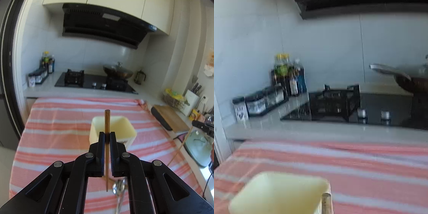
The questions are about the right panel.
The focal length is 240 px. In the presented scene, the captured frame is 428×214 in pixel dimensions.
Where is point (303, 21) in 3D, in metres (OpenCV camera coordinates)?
(-0.100, -0.505, 1.293)

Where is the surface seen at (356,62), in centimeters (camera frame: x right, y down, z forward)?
(18.7, -25.0, 124.6)

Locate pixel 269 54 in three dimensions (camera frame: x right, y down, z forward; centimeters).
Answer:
(-28.1, -30.4, 127.9)

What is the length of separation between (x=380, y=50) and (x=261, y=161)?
0.815 meters

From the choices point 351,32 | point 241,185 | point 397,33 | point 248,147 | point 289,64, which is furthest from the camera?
point 289,64

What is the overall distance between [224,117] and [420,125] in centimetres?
79.7

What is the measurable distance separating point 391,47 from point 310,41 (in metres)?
0.450

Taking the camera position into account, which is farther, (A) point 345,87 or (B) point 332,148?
(A) point 345,87

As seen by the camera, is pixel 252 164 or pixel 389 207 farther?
pixel 252 164

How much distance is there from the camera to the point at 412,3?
947mm

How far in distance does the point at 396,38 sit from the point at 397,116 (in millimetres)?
484

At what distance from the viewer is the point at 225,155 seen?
0.978 metres

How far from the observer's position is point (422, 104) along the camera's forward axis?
2.747 ft

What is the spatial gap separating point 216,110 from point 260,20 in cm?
56.4

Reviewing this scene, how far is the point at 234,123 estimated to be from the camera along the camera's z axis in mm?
1017

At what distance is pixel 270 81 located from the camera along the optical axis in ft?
4.226

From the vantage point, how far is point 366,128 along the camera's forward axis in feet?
2.559

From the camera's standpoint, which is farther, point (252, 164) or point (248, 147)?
point (248, 147)

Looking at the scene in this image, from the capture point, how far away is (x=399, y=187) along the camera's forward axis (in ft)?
1.733

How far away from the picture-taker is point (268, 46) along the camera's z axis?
126.4cm

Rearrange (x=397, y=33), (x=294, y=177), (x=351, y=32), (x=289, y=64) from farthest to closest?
(x=289, y=64)
(x=351, y=32)
(x=397, y=33)
(x=294, y=177)

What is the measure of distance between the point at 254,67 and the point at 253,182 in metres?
0.852

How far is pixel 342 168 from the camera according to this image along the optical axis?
644 millimetres
